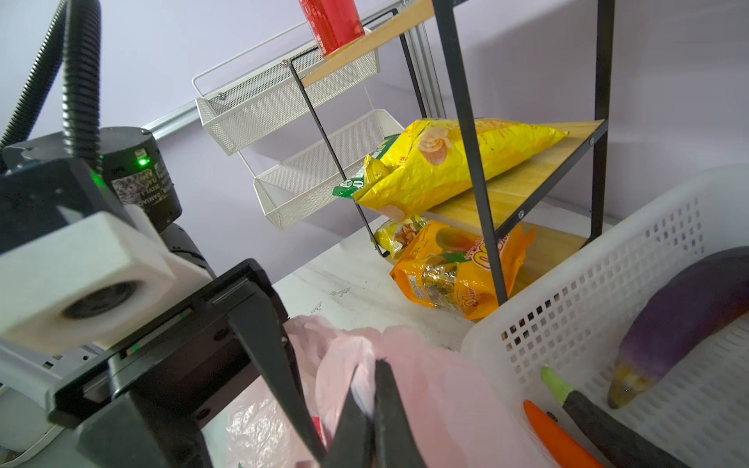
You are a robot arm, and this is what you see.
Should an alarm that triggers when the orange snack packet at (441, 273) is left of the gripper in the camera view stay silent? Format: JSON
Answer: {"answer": "yes"}
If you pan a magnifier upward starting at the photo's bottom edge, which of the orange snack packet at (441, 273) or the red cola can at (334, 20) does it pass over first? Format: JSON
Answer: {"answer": "the orange snack packet"}
